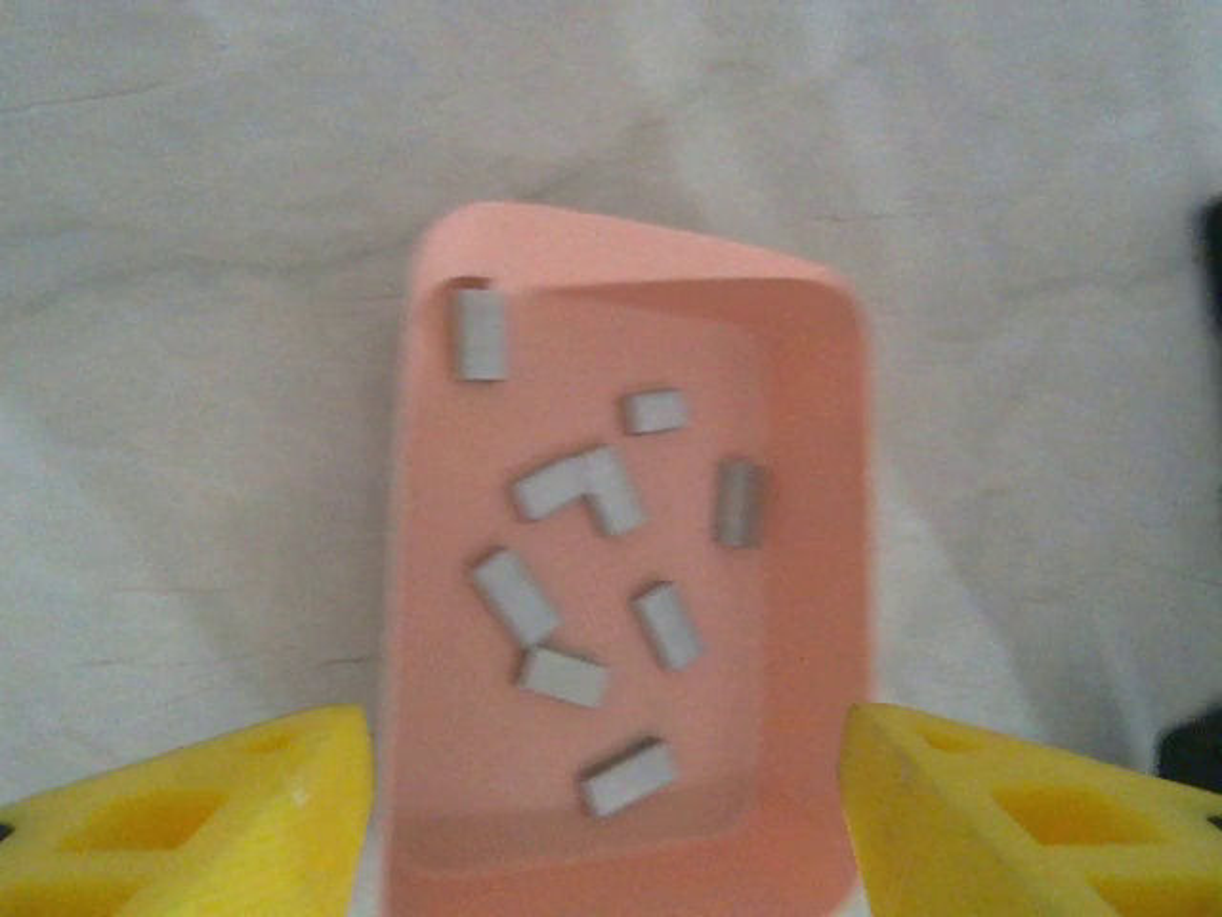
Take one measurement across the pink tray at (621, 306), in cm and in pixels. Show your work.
Actual size ≈ 13.4 cm
Edges: (392, 559), (867, 569)
Size in the image = sqrt((867 - 392)^2 + (569 - 559)^2) = 475 px
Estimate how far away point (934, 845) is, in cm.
6.9
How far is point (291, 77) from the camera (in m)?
0.204
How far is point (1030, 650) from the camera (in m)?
0.292
